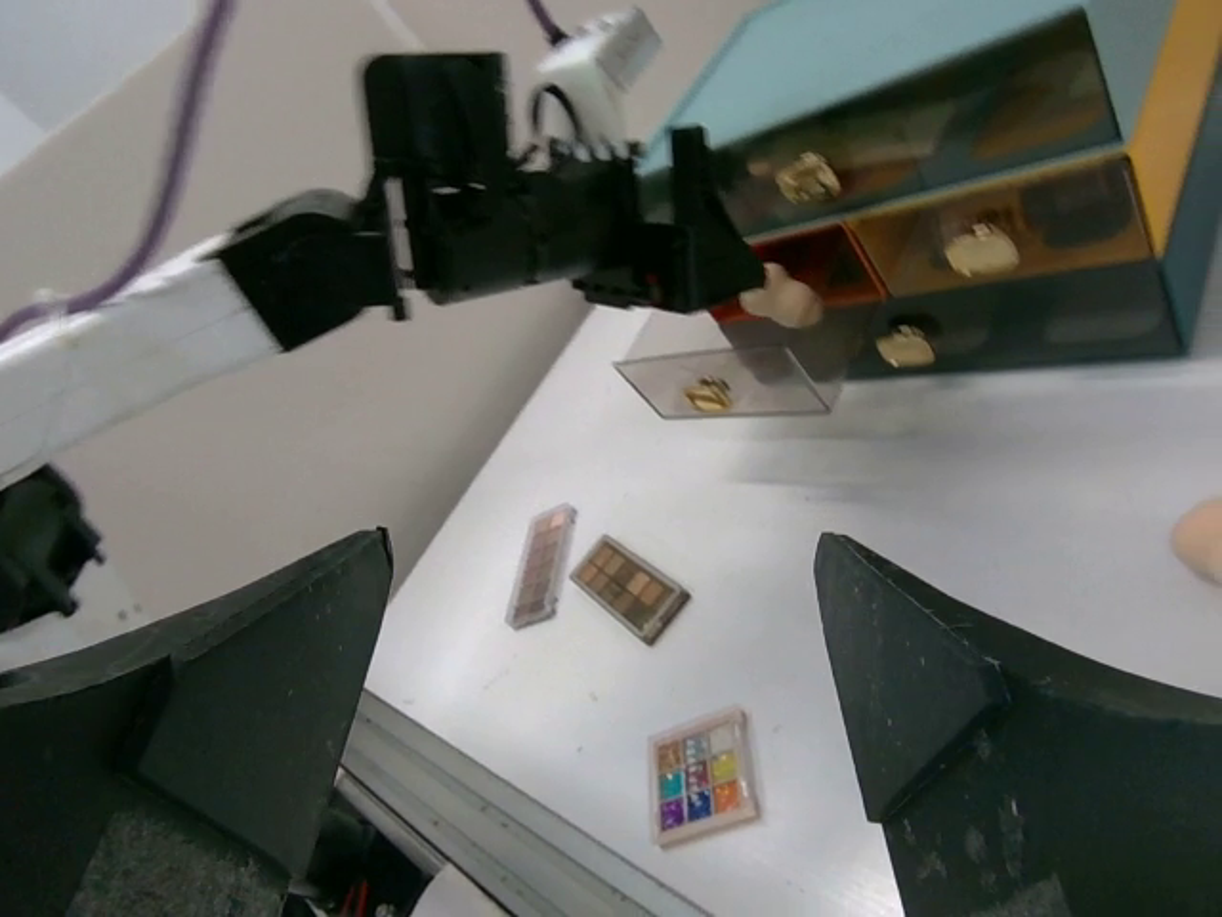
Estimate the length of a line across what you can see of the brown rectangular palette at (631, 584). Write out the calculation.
Actual size ~ 5.0 cm
Edge pixels: (610, 612), (648, 564)
Apparent size = sqrt((648 - 610)**2 + (612 - 564)**2) = 61 px
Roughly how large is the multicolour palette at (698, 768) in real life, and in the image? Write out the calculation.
Actual size ~ 7.1 cm
Edge pixels: (692, 723), (708, 834)
Apparent size = sqrt((708 - 692)**2 + (834 - 723)**2) = 112 px
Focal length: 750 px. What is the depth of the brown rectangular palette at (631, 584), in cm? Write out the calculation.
Distance = focal length * actual size / apparent size = 750 * 5.0 / 61 = 61.5 cm
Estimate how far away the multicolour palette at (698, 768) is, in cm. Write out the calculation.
Distance = focal length * actual size / apparent size = 750 * 7.1 / 112 = 47.5 cm
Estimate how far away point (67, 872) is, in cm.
6.8
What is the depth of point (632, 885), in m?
0.45
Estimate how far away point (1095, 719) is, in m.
0.06
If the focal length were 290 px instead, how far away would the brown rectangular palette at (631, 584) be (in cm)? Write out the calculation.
Distance = focal length * actual size / apparent size = 290 * 5.0 / 61 = 23.8 cm
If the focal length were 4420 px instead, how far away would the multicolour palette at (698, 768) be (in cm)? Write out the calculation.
Distance = focal length * actual size / apparent size = 4420 * 7.1 / 112 = 280.2 cm
